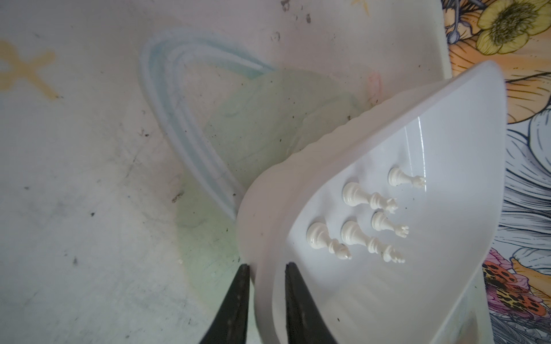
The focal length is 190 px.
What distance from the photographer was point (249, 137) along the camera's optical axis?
128 mm

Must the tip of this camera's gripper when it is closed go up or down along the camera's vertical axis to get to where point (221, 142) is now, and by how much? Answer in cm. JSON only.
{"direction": "up", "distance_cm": 6.5}

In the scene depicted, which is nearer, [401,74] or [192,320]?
[192,320]

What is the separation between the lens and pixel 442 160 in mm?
196

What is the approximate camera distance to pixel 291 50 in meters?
0.136

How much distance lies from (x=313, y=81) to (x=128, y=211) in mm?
143

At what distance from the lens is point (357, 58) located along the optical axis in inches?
6.56

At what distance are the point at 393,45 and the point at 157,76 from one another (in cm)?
20.9

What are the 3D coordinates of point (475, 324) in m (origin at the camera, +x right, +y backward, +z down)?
(0.438, -0.411, 0.316)

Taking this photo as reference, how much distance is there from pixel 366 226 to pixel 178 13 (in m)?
0.210

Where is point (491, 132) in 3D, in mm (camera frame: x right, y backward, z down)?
(191, -165, -27)

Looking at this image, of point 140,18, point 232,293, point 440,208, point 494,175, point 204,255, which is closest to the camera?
point 232,293

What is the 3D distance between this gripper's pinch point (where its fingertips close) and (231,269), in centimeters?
4.6

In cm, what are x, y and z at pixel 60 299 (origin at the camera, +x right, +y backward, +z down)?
(-10.0, -9.3, 6.0)

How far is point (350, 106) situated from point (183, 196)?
0.149m

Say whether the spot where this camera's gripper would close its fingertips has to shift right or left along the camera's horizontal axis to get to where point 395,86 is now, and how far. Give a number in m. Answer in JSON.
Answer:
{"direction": "right", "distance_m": 0.129}

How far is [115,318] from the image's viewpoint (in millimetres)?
103

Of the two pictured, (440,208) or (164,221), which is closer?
(164,221)

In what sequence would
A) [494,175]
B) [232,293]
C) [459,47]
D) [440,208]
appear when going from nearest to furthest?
[232,293] < [494,175] < [440,208] < [459,47]

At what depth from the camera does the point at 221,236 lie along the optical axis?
4.97 inches

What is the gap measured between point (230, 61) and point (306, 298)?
0.121 m

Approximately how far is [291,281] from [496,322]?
2.746 feet

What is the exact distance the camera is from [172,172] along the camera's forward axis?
10.9 cm

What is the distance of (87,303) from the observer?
97 millimetres

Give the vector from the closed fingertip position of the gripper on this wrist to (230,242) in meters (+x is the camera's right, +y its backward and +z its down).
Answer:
(-0.025, -0.035, -0.003)

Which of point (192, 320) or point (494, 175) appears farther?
point (494, 175)

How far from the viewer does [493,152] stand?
0.559 ft
